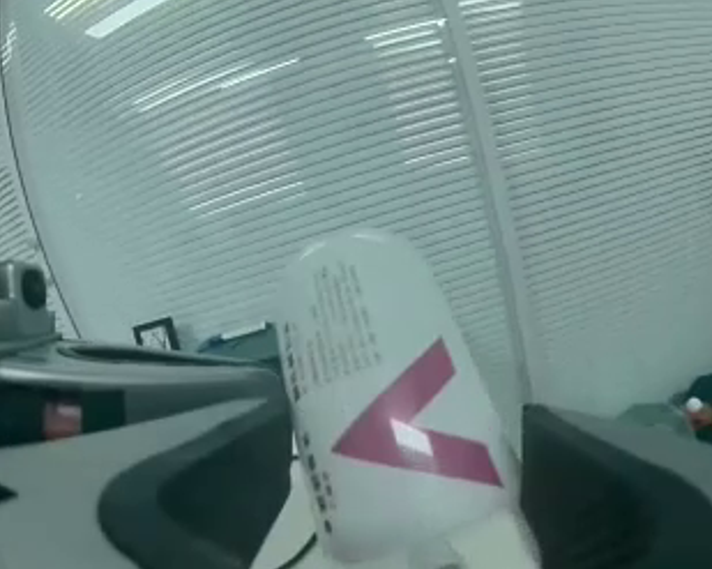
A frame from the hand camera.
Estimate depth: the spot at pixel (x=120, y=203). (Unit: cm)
about 72.5 centimetres
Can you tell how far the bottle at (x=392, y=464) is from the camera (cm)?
about 8.2 centimetres
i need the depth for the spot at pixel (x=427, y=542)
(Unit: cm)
about 7.3 centimetres
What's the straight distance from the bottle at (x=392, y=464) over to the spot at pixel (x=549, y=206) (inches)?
about 28.0 inches
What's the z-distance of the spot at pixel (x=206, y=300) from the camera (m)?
about 0.781 metres
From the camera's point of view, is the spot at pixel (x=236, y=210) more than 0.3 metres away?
yes
